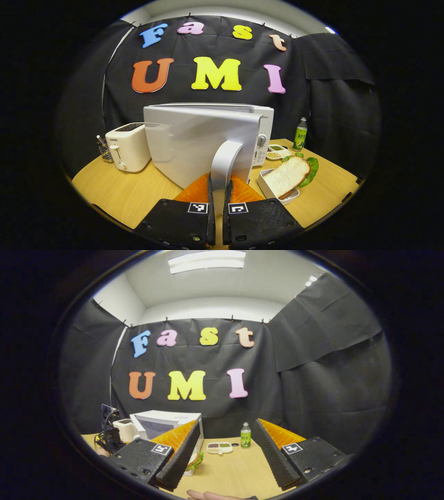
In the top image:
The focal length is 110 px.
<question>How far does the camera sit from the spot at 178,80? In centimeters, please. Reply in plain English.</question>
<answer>The distance from the camera to the spot at 178,80 is 62.0 cm.</answer>
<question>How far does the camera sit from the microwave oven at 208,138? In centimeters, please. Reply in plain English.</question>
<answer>The distance from the camera to the microwave oven at 208,138 is 13.8 cm.</answer>
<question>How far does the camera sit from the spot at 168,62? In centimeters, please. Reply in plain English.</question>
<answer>The distance from the camera to the spot at 168,62 is 57.0 cm.</answer>
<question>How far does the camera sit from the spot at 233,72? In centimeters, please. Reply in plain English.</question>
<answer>The distance from the camera to the spot at 233,72 is 68.2 cm.</answer>
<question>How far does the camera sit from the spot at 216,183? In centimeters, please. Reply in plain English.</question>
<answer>The distance from the camera to the spot at 216,183 is 11.2 cm.</answer>
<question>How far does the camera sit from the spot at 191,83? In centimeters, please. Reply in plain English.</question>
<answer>The distance from the camera to the spot at 191,83 is 64.3 cm.</answer>
